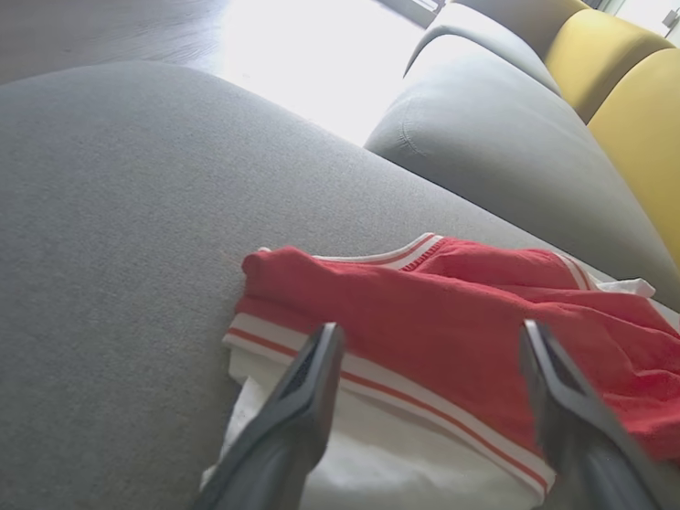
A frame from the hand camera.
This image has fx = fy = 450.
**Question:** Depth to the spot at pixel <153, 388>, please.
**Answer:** 18.5 cm.

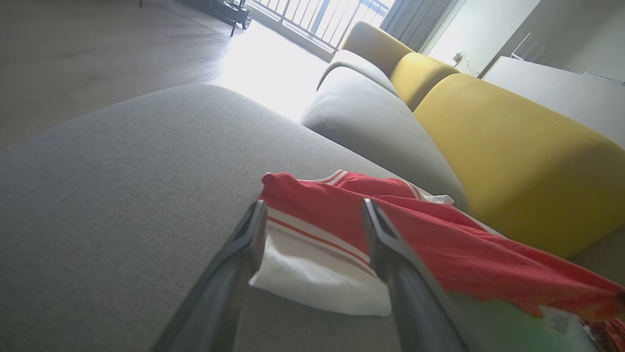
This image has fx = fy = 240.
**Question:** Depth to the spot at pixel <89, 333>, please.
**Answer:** 13.0 cm.

